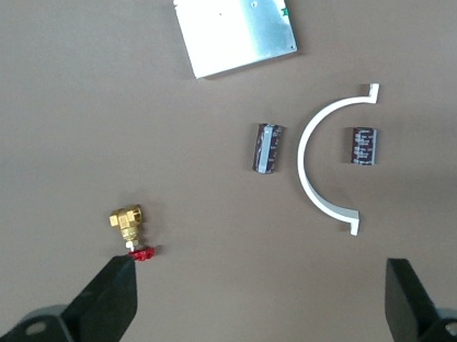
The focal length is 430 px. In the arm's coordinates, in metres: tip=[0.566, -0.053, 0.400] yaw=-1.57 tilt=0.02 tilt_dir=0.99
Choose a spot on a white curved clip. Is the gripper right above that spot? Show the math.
White curved clip: at (347, 215)
Spot straight below the gripper: (284, 143)
Gap right in the picture ≈ 0.081 m
Gap up in the picture ≈ -0.094 m
Picture right, in the arm's axes = (cos(yaw), sin(yaw)) = (cos(-1.57), sin(-1.57)) = (0.001, -1.000)
Picture up, in the arm's axes = (-sin(yaw), cos(yaw)) = (1.000, 0.001)
Move = gap right * picture right + gap up * picture up = 0.081 * (0.001, -1.000) + (-0.094) * (1.000, 0.001) = (-0.094, -0.081) m
Goal = tip + move = (0.566, -0.053) + (-0.094, -0.081) = (0.472, -0.134) m
Distance to move = sqrt((-0.094)^2 + (-0.081)^2) = 0.124 m
Lined up (within 0.02 m)? 0.124 >= 0.02, so no
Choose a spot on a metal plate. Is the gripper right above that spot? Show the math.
Metal plate: at (236, 25)
Spot straight below the gripper: (284, 143)
Gap right in the picture ≈ -0.055 m
Gap up in the picture ≈ 0.151 m
Picture right, in the arm's axes = (cos(yaw), sin(yaw)) = (cos(-1.57), sin(-1.57)) = (0.001, -1.000)
Picture up, in the arm's axes = (-sin(yaw), cos(yaw)) = (1.000, 0.001)
Move = gap right * picture right + gap up * picture up = -0.055 * (0.001, -1.000) + 0.151 * (1.000, 0.001) = (0.151, 0.055) m
Goal = tip + move = (0.566, -0.053) + (0.151, 0.055) = (0.717, 0.002) m
Distance to move = sqrt(0.151^2 + 0.055^2) = 0.161 m
Lined up (within 0.02 m)? 0.161 >= 0.02, so no
